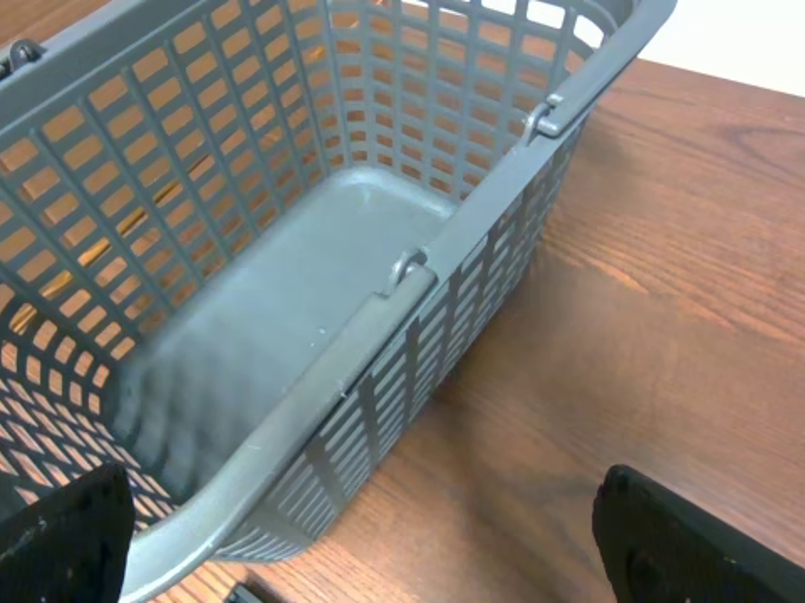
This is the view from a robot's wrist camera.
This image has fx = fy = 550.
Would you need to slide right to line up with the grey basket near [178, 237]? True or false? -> false
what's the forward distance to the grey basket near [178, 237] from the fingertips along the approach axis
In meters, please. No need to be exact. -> 0.36 metres
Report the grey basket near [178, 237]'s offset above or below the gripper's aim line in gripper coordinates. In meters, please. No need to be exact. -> 0.08 metres down
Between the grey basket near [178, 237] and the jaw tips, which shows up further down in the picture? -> the jaw tips
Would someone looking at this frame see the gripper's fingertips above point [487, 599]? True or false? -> true
